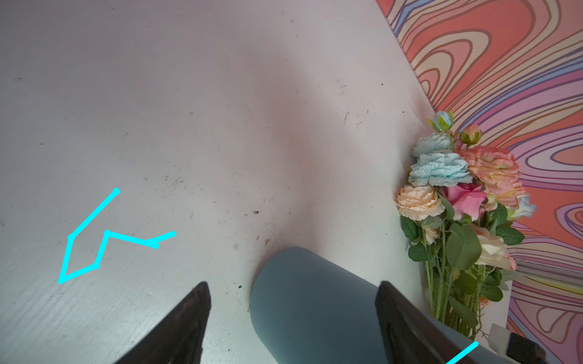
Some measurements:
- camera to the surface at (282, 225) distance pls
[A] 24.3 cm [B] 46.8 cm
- [A] 24.3 cm
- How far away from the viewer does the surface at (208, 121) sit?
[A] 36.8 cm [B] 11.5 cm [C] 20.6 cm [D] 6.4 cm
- [C] 20.6 cm
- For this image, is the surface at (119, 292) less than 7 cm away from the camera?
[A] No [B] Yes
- [A] No
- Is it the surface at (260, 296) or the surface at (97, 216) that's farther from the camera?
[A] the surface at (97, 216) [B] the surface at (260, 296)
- [B] the surface at (260, 296)
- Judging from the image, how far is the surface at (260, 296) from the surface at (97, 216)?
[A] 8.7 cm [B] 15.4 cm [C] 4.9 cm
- [B] 15.4 cm
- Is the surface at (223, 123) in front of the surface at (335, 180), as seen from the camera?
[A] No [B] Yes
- [B] Yes
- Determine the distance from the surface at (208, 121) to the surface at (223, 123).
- 1.5 cm
